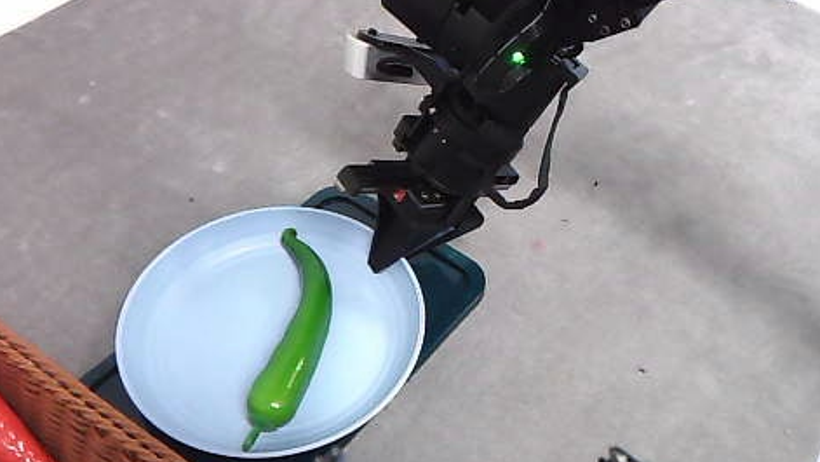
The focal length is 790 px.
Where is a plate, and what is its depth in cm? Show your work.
Pixel: (209, 307)
Endpoints: (119, 370), (419, 295)
Size in pixels = √((419 - 119)² + (370 - 295)²) = 309 px
True size ≈ 19.8 cm
Depth = focal length · true size / size in pixels = 790 · 19.8 / 309 = 50.6 cm
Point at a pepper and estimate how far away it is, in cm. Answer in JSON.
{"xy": [279, 389], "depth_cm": 49.9}
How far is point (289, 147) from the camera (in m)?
0.669
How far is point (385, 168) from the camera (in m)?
0.486
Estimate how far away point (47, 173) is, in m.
0.631
